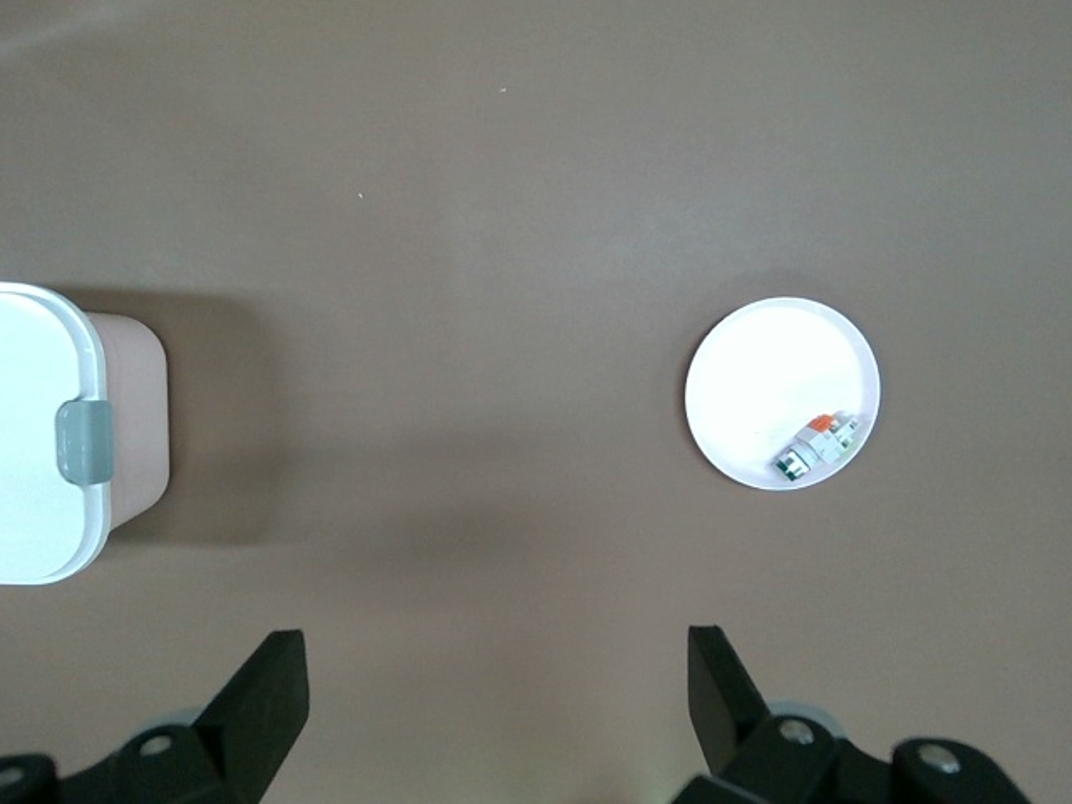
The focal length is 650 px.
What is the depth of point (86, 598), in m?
0.68
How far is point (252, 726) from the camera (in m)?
0.12
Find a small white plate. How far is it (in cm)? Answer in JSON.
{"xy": [783, 360], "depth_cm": 62.2}
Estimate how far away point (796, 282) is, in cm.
61.7
